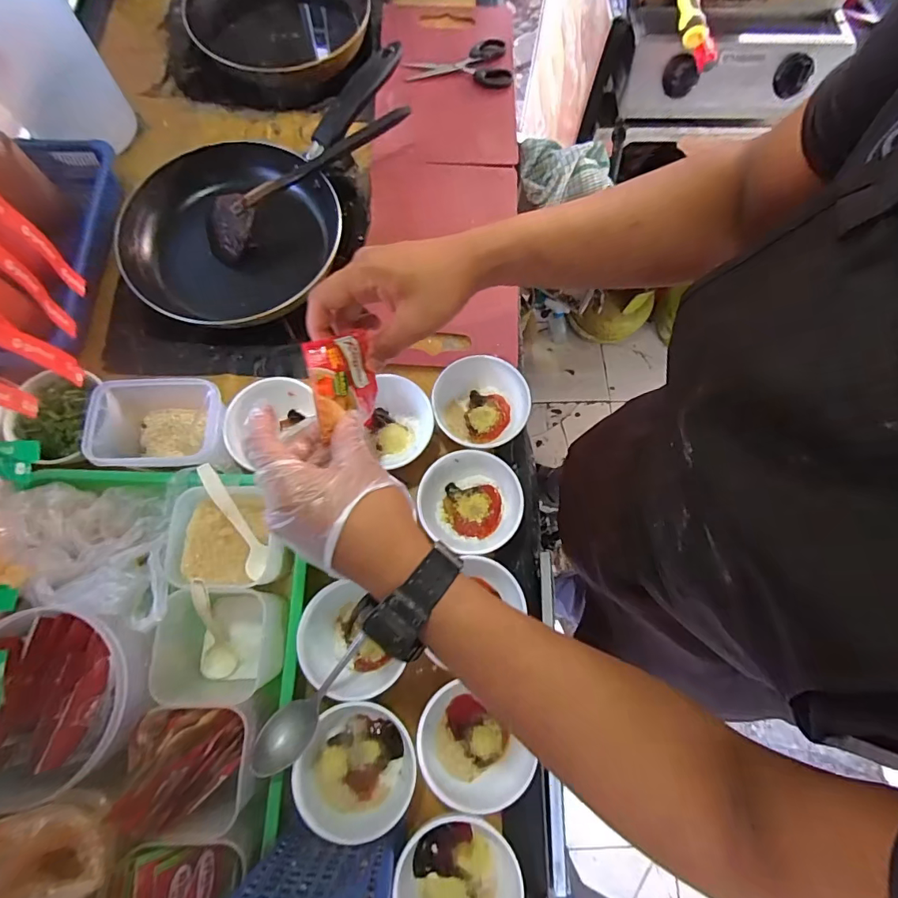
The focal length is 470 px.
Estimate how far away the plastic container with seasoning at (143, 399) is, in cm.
44.3
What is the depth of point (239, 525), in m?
0.39
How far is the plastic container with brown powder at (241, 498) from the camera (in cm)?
40.2
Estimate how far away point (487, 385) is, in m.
0.45
